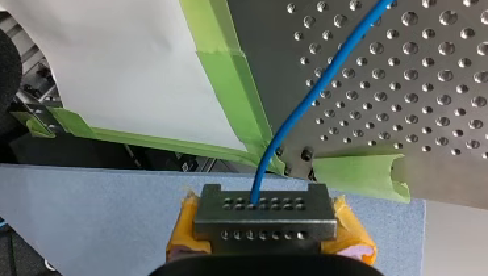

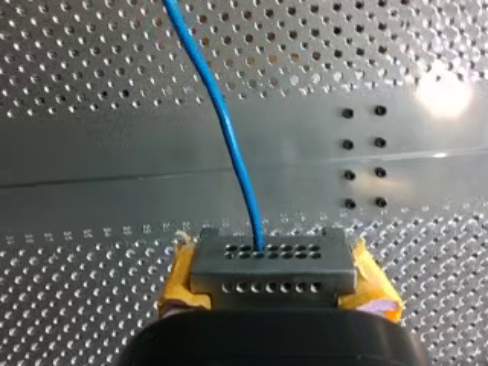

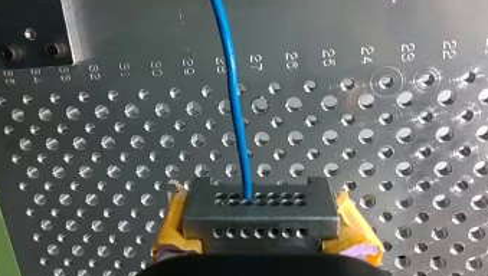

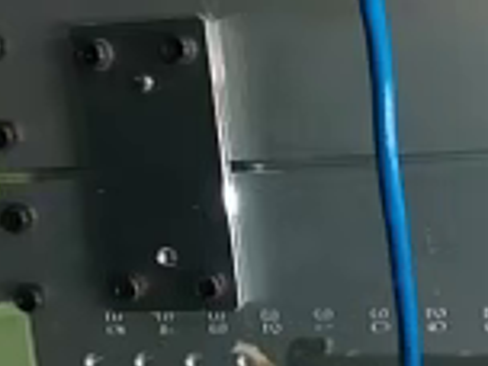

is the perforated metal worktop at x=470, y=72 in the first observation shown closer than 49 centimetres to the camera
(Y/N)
Y

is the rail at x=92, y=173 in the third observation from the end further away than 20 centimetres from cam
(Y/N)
Y

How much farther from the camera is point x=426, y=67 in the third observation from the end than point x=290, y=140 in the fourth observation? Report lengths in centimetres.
9.2 centimetres

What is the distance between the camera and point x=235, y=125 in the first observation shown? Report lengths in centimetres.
~38.2 centimetres

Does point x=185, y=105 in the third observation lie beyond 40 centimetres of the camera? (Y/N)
N

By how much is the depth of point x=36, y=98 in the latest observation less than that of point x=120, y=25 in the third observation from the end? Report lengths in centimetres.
6.3 centimetres

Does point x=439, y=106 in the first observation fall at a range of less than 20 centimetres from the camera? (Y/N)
N

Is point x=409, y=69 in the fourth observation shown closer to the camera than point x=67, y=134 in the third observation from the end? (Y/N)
Y

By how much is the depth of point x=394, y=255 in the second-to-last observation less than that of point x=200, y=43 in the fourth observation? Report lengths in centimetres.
7.0 centimetres

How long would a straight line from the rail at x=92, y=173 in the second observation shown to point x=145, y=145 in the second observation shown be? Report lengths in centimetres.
~6.0 centimetres

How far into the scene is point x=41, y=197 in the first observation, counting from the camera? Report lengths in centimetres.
~58.2 centimetres

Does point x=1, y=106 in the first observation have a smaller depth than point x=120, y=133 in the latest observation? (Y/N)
N

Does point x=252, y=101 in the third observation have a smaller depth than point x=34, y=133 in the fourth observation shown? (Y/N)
Y

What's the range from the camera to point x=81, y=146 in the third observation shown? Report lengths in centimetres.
~28.5 centimetres

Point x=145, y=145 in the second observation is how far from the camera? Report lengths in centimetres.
~44.9 centimetres

